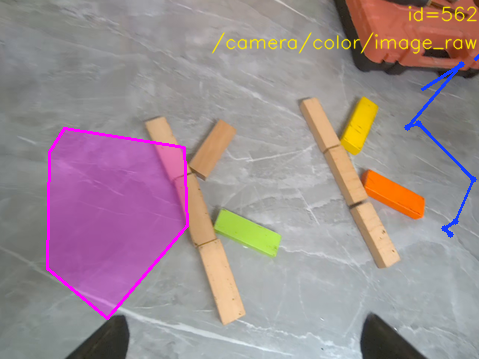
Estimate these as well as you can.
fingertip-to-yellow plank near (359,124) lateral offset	Right: 17 cm.
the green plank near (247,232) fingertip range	19 cm.
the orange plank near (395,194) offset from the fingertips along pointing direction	24 cm.
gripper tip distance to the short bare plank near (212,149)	23 cm.
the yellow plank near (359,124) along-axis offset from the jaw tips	31 cm.
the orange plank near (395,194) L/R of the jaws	Right.
